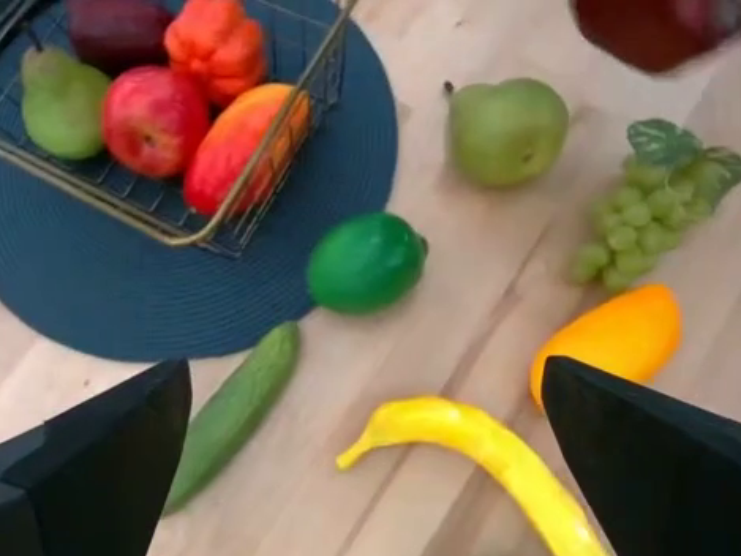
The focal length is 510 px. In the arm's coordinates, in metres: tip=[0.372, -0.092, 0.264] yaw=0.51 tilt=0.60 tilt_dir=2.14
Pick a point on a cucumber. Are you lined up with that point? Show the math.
Cucumber: pixel (231, 414)
Where the gripper would land, going straight down: (358, 409)
Offset right in the picture ≈ -0.086 m
Offset up in the picture ≈ -0.005 m
Picture right, in the arm's axes = (cos(yaw), sin(yaw)) = (cos(0.51), sin(0.51)) = (0.873, 0.488)
Picture up, in the arm's axes = (-sin(yaw), cos(yaw)) = (-0.488, 0.873)
Move = offset right × picture right + offset up × picture up = -0.086 × (0.873, 0.488) + (-0.005) × (-0.488, 0.873) = (-0.073, -0.046) m
Target = tip + move = (0.372, -0.092) + (-0.073, -0.046) = (0.299, -0.138) m
Length of the move = √((-0.073)² + (-0.046)²) = 0.086 m
Lined up (within 0.02 m)? 0.086 ≥ 0.02, so no
